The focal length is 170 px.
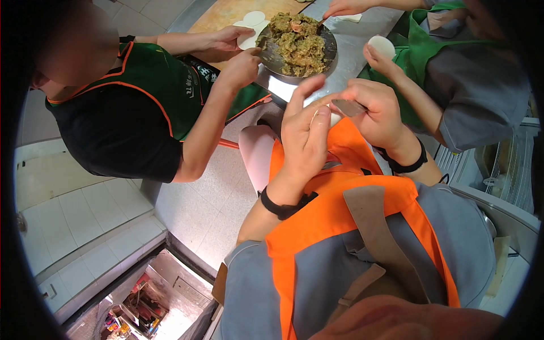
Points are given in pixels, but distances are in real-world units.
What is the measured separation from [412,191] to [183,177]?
0.448 m

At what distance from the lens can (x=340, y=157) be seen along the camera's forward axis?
0.492 metres

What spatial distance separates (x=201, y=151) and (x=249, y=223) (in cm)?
19.8

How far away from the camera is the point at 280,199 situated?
28.2 centimetres

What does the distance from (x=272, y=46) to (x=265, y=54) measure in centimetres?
3.8

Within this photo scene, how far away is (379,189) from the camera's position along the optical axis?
222mm

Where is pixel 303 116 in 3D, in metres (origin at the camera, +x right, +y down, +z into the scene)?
(0.031, -0.076, 0.213)

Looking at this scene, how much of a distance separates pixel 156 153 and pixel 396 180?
0.442 m

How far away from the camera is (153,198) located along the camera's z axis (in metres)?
1.300

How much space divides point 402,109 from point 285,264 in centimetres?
61.2

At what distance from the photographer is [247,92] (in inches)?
20.05

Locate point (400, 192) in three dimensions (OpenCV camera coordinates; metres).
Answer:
(0.175, 0.024, 0.208)

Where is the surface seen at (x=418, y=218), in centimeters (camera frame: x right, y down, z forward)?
(17.9, 5.4, 16.5)

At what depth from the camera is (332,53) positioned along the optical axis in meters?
0.375

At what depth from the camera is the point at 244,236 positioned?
1.069ft

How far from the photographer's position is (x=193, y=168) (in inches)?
14.78

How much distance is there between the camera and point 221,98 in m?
0.352
